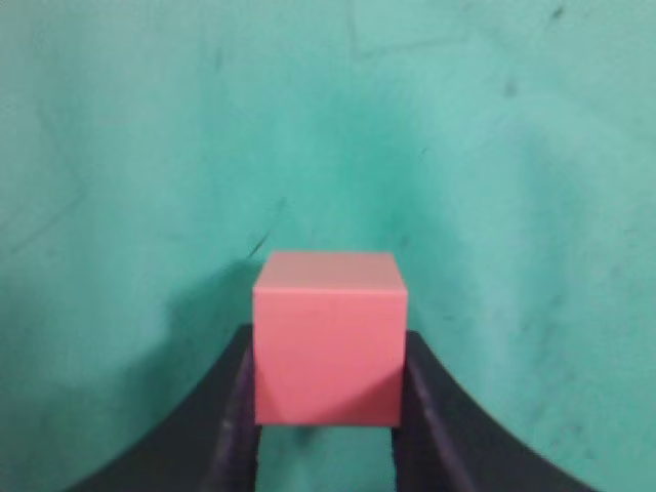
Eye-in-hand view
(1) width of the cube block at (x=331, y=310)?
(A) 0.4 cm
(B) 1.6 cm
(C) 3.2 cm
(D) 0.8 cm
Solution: (C)
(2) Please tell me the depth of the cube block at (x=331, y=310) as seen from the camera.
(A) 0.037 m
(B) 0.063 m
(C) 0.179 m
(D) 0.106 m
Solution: (D)
